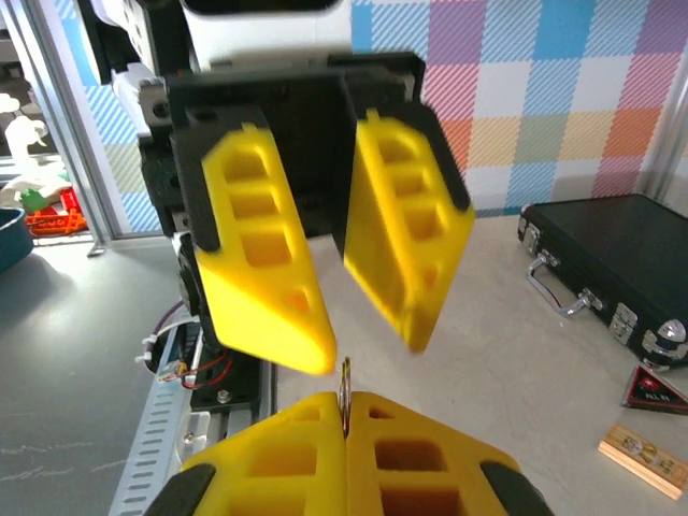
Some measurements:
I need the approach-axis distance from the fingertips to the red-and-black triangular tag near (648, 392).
roughly 245 millimeters
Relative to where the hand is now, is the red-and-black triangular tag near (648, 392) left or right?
right
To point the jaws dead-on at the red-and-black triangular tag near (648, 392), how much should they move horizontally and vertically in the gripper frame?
302 millimeters right; 227 millimeters down
